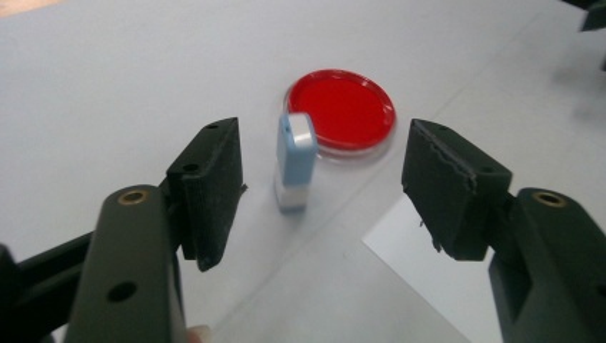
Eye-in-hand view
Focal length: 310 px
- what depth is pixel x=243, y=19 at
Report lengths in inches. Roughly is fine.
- 11 in
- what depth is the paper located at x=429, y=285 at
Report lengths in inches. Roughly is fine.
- 7 in
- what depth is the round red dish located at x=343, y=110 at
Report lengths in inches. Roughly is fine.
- 8 in
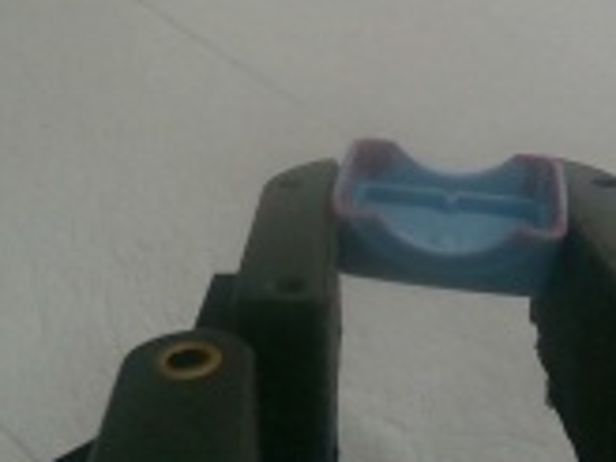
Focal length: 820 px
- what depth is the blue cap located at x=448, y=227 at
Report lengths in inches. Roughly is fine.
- 3 in
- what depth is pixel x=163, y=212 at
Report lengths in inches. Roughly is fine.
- 7 in
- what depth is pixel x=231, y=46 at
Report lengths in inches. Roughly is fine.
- 8 in
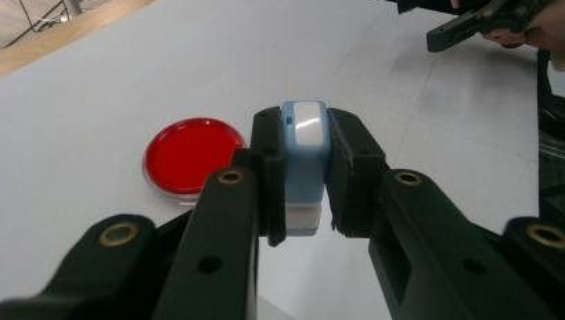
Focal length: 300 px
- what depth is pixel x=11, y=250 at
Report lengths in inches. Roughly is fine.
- 8 in
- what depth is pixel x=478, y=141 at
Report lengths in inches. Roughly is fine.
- 11 in
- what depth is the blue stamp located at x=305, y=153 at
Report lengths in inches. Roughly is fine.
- 4 in
